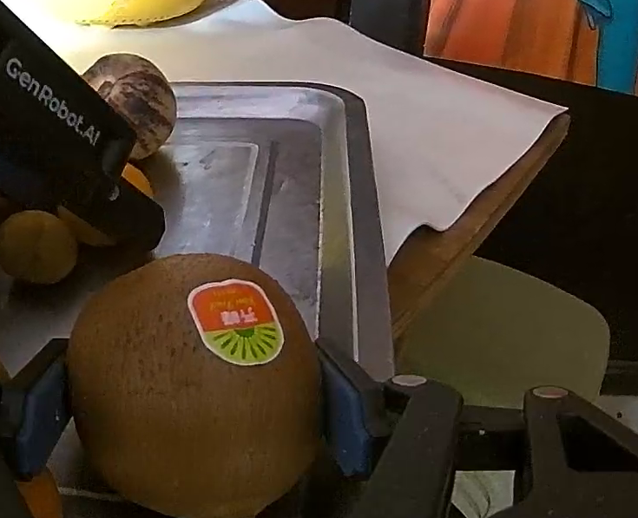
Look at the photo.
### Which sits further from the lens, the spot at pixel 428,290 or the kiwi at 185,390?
The spot at pixel 428,290.

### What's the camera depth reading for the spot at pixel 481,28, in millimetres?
Approximately 775 millimetres.

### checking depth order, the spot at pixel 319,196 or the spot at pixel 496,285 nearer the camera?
The spot at pixel 319,196.

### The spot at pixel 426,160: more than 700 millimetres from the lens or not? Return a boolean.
False

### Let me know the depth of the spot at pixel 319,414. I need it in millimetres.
Approximately 122 millimetres.

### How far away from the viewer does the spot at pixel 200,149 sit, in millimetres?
Approximately 302 millimetres.

